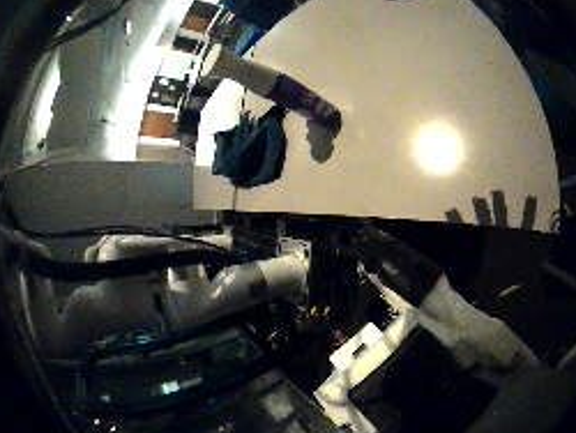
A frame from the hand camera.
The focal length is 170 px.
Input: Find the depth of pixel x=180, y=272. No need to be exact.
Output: 274mm
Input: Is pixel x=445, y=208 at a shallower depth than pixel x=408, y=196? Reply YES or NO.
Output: YES
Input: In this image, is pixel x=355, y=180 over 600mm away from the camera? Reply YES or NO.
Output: NO
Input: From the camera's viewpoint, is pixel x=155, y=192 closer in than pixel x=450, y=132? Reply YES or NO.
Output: NO
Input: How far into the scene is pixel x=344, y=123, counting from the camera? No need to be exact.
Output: 310mm
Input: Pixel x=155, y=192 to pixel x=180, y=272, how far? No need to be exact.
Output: 2160mm
